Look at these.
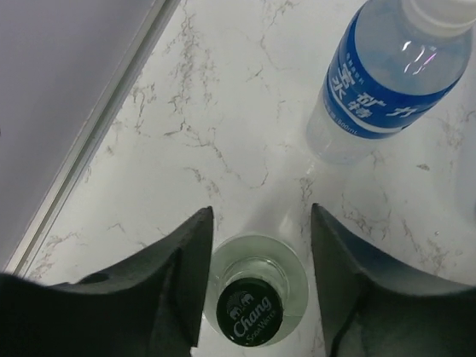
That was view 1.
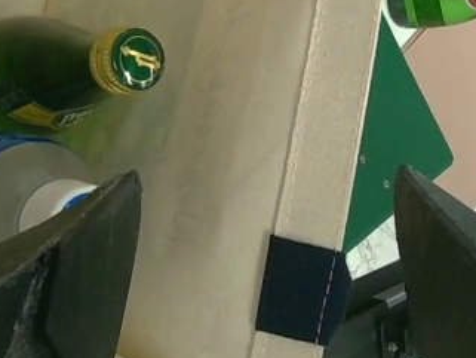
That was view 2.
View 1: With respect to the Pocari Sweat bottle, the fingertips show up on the left side of the frame.
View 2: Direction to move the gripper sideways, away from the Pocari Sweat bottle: right.
